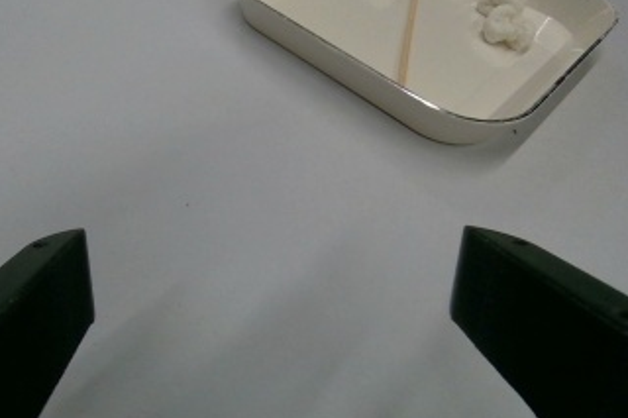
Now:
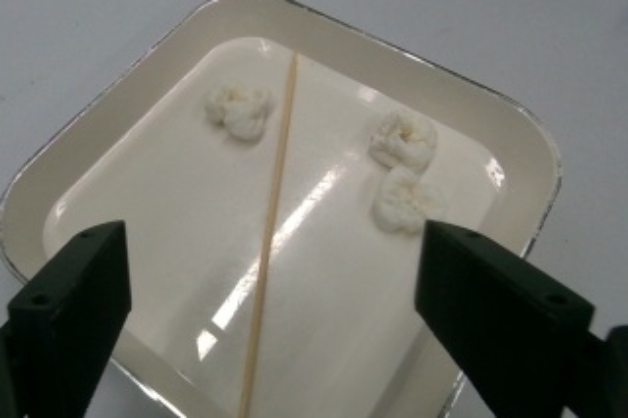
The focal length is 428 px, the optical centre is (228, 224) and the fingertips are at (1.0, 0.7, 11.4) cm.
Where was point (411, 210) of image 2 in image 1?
[513, 26]
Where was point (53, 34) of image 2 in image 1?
out of view
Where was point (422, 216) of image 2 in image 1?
[521, 29]
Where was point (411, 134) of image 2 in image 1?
out of view
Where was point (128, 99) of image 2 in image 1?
out of view
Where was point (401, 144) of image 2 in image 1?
out of view
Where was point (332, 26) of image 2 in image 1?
out of view
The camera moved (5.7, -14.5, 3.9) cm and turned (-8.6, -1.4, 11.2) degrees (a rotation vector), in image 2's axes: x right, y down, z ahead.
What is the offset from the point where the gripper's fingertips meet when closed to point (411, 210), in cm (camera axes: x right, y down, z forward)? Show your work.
In image 1: (513, 26)
Lens distortion: small
Corrected for the turn = (513, 26) rotated by (8.6, 1.4, -11.2) degrees = (502, -124)
Shift in y = -124 − 210 = -334 px
Pixels from centre = -124 − 224 = -348 px
Depth = (focal length × move down − pixels from centre × move ahead) ÷ shift = (428 × (-14.5) − (-348) × 3.9) ÷ (-334) = (-6206 − (-1357.2)) ÷ (-334) = -4848.8 ÷ (-334) = 14.5 cm
Right of the camera = (x − centre x) × depth ÷ focal length = (411 − 228) × 14.5 ÷ 428 = 6.2 cm
Down from the camera = (y − centre y) × depth ÷ focal length = (210 − 224) × 14.5 ÷ 428 = -0.5 cm
From the fingertips = (right, down, depth) − fingertips = (6.2, -0.5, 14.5) − (1.0, 0.7, 11.4) = (5.2, -1.2, 3.1) cm
Between the fingers? no
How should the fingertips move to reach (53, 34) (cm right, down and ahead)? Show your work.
In image 1: out of view, so can't triangulate
Estimated depth ≈ 20.4 cm
Right of the camera = (x − centre x) × depth ÷ focal length = (53 − 228) × 20.4 ÷ 428 = -8.3 cm
Down from the camera = (y − centre y) × depth ÷ focal length = (34 − 224) × 20.4 ÷ 428 = -9.1 cm
From the fingertips = (right, down, depth) − fingertips = (-8.3, -9.1, 20.4) − (1.0, 0.7, 11.4) = (-9.3, -9.8, 9.0) cm
Between the fingers? no
